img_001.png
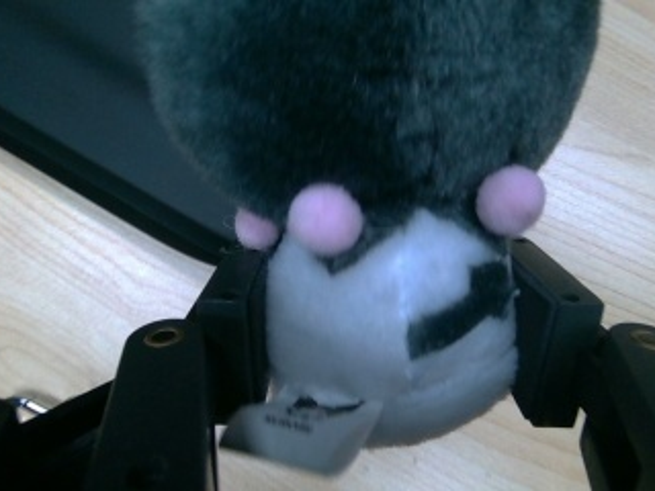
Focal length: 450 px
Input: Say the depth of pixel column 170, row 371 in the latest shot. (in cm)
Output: approx. 6.3cm
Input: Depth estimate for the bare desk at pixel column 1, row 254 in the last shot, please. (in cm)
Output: approx. 21.7cm
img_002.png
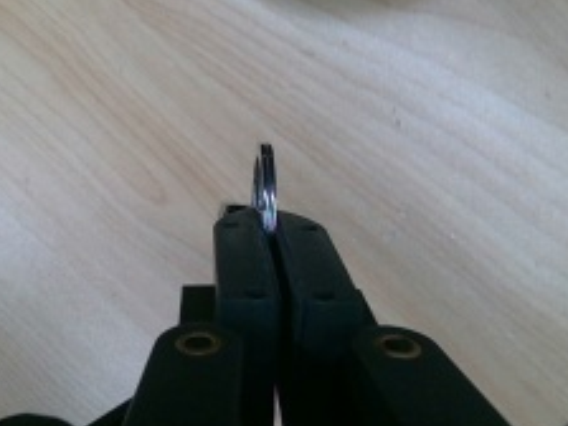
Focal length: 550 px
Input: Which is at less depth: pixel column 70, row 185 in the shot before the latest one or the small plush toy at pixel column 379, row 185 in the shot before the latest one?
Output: the small plush toy at pixel column 379, row 185 in the shot before the latest one
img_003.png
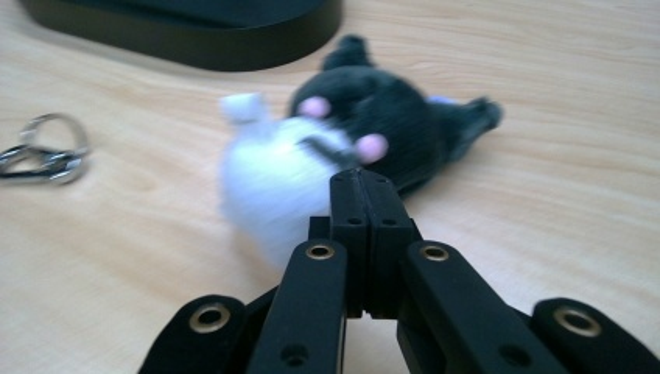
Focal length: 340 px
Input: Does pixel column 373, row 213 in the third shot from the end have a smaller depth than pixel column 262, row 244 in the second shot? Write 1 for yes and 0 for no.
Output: 1
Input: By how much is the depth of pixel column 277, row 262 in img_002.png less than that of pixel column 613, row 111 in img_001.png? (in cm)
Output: 9.7cm
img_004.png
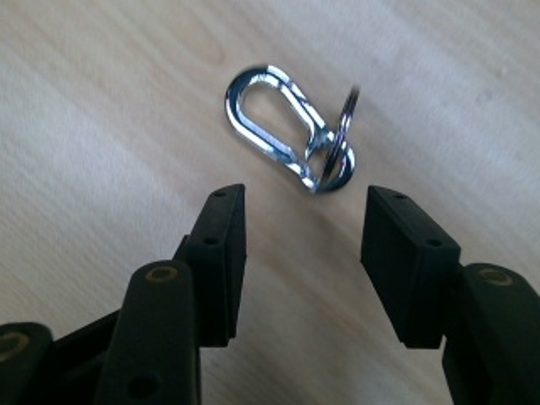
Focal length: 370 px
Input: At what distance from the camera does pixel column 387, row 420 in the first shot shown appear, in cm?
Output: approx. 7.6cm
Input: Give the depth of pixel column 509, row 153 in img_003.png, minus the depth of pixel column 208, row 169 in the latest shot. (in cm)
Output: 5.7cm
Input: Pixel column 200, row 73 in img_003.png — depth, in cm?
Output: approx. 23.0cm
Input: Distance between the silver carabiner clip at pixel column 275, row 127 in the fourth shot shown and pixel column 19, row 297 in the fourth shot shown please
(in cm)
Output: approx. 10.7cm
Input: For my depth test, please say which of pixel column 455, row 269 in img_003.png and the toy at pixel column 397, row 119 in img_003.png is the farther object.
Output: the toy at pixel column 397, row 119 in img_003.png
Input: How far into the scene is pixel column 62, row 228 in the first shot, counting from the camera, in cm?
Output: approx. 21.5cm
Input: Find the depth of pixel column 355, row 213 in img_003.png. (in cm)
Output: approx. 8.2cm
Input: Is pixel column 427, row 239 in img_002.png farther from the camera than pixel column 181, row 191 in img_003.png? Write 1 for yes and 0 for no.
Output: 1
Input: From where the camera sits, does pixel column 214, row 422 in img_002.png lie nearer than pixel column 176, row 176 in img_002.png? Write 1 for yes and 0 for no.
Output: 1
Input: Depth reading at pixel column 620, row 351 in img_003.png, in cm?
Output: approx. 5.1cm
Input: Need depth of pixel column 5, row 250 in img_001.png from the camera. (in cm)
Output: approx. 21.7cm
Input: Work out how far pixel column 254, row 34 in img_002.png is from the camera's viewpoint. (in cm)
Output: approx. 21.3cm
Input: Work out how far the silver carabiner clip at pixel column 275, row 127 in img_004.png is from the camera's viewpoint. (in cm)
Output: approx. 12.1cm
